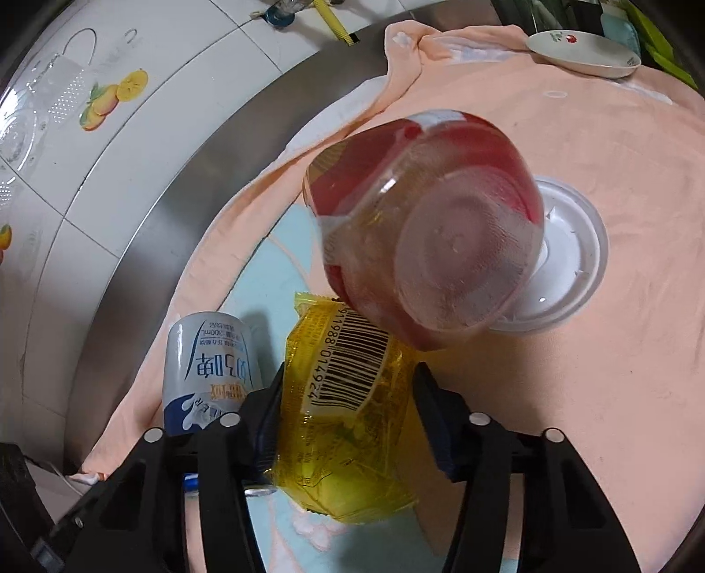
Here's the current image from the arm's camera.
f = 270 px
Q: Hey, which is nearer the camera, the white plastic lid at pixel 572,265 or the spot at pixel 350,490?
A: the spot at pixel 350,490
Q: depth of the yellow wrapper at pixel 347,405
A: 3.4 in, roughly.
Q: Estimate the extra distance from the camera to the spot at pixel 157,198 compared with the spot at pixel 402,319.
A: 7.1 in more distance.
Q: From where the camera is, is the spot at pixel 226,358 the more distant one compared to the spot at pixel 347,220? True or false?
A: true
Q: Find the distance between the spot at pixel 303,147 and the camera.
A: 10.6 in or so.
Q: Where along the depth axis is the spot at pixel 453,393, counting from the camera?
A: Roughly 3.5 in.
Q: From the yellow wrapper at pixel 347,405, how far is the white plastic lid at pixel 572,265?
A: Close to 4.9 in.
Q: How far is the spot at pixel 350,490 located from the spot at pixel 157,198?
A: 13.8 in or so.
